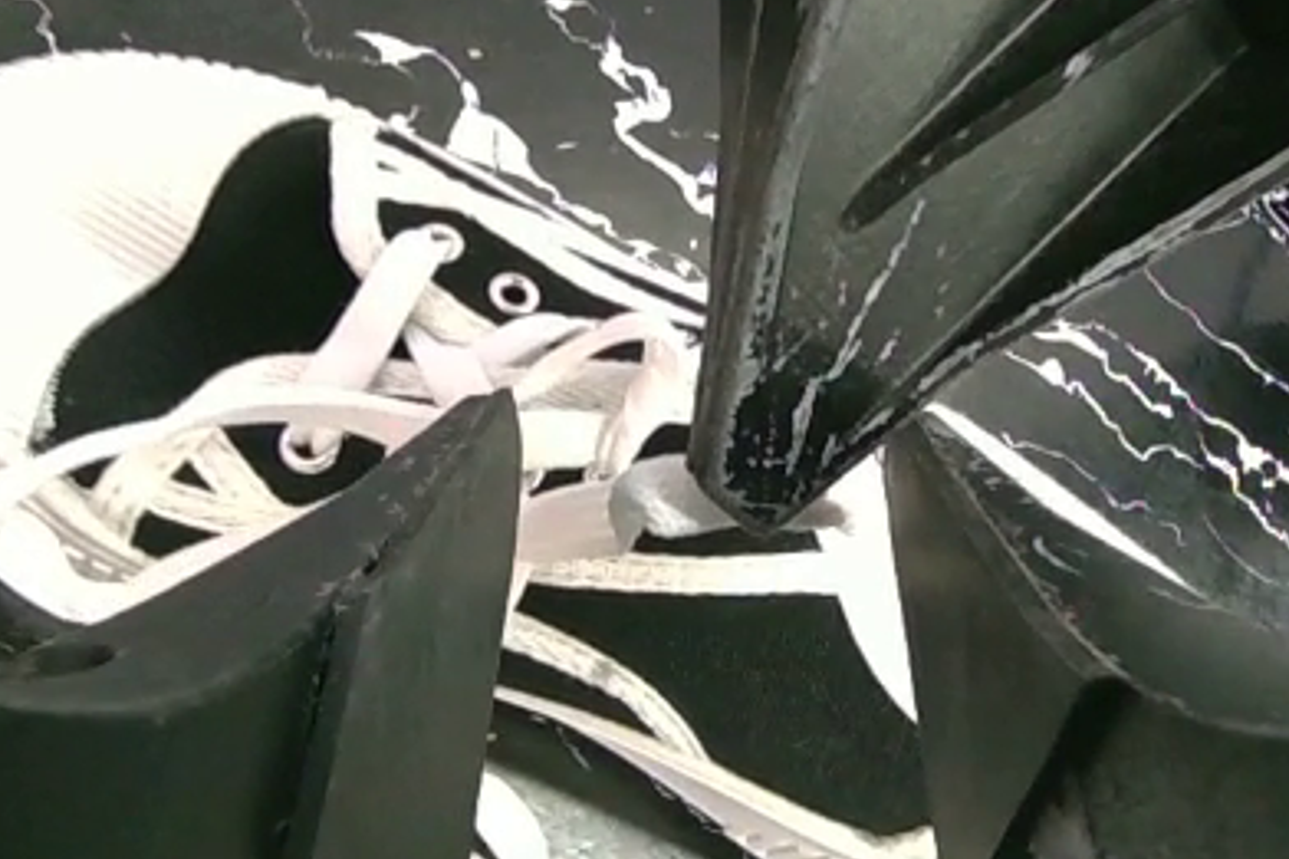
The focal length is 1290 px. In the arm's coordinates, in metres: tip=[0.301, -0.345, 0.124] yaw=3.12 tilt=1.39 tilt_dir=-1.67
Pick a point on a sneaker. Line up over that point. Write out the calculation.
Sneaker: at (143, 297)
Spot straight below the gripper: (712, 441)
Offset right in the image ≈ -0.065 m
Offset up in the image ≈ 0.037 m
Image right, in the arm's axes = (cos(yaw), sin(yaw)) = (cos(3.12), sin(3.12)) = (-1.000, 0.022)
Image up, in the arm's axes = (-sin(yaw), cos(yaw)) = (-0.022, -1.000)
Move = offset right · image right + offset up · image up = -0.065 · (-1.000, 0.022) + 0.037 · (-0.022, -1.000) = (0.064, -0.038) m
Goal = tip + move = (0.301, -0.345) + (0.064, -0.038) = (0.365, -0.383) m
Length of the move = √(0.064² + (-0.038)²) = 0.074 m
Lined up already (within 0.02 m)? 0.074 ≥ 0.02, so no
